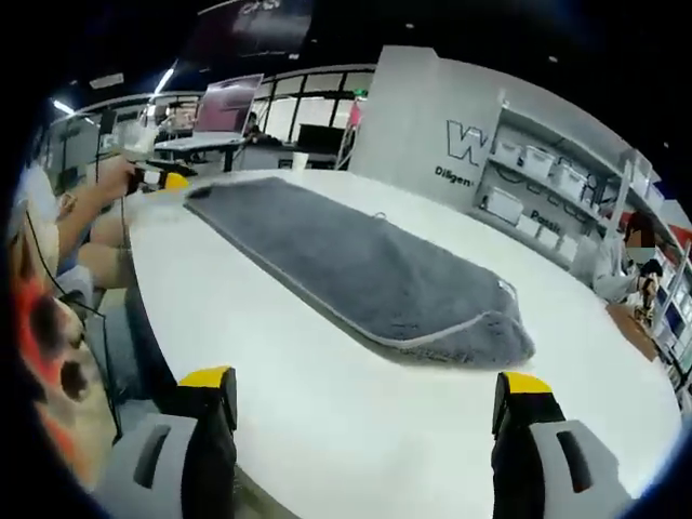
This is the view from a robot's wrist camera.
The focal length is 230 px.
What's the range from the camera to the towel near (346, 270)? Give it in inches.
Approx. 11.5 in.
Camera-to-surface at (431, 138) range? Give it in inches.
Approx. 93.1 in.
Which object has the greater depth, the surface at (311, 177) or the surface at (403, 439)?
The surface at (311, 177).
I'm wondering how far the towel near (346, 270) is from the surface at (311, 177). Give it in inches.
Approx. 27.3 in.
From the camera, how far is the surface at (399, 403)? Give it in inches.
Approx. 6.1 in.
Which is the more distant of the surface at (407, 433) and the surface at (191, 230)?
The surface at (191, 230).
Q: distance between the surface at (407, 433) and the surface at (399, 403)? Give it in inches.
Approx. 1.0 in.
